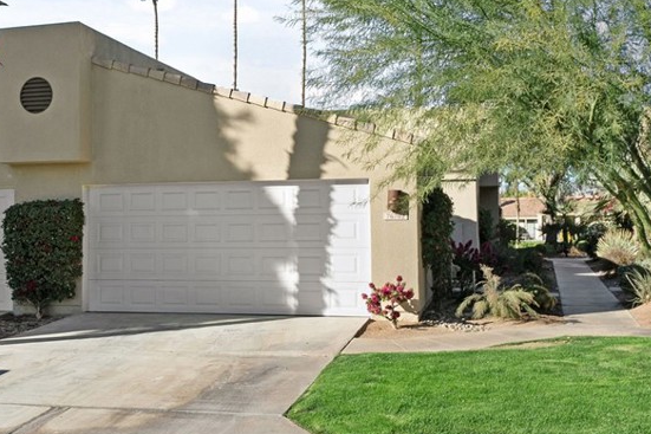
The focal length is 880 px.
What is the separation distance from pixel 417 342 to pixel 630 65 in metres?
4.99

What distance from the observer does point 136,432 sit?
789 cm

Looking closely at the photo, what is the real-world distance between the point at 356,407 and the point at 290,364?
243cm

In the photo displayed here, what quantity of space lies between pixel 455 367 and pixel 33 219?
7.81 meters

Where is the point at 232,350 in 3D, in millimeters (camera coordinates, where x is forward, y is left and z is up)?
(11596, 1228, -1744)

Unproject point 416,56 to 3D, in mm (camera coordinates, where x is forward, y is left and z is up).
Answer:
(9854, -1013, 1797)

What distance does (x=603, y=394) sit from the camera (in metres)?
8.45

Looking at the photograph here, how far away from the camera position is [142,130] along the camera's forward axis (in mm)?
14705

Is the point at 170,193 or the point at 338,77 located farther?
the point at 170,193

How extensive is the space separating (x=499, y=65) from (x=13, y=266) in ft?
29.8

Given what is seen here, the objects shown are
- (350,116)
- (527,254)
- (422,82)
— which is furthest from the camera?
(527,254)

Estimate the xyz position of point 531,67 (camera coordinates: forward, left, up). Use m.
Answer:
(8.58, -1.98, 1.44)

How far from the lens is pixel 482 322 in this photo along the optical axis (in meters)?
13.9

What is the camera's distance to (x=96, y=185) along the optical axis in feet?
48.9

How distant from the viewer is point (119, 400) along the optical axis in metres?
9.06

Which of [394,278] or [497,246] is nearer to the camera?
[394,278]

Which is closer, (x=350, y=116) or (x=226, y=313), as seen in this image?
(x=350, y=116)

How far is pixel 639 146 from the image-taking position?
30.5ft

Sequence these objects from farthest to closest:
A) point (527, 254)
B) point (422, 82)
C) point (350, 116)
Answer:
point (527, 254) → point (350, 116) → point (422, 82)

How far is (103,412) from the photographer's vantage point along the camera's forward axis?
8.58 m

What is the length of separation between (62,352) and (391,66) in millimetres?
5753

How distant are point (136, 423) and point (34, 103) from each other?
818cm

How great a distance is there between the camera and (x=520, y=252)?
81.3 ft
